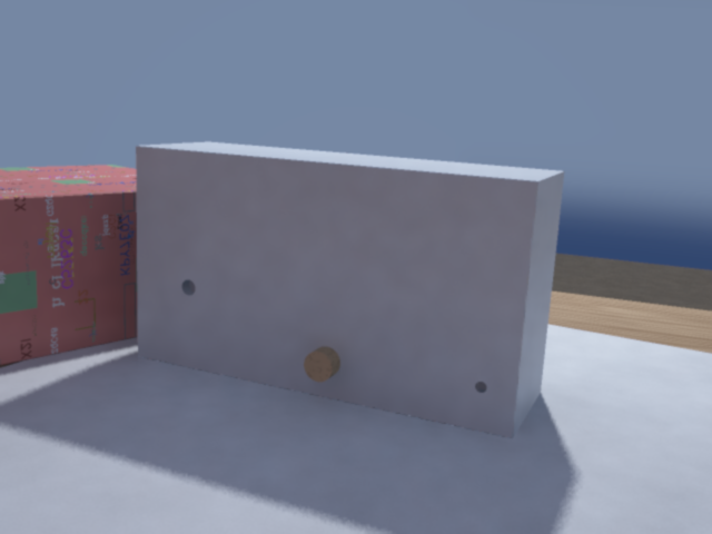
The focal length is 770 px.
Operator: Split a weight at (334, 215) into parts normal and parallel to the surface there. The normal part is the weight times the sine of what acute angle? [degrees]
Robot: 0
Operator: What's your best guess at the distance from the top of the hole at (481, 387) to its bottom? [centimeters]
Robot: 0.4
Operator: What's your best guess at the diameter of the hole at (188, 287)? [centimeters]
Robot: 0.9
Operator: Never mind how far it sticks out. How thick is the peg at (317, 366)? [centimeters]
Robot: 1.6
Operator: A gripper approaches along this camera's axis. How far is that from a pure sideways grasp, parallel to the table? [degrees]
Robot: 12
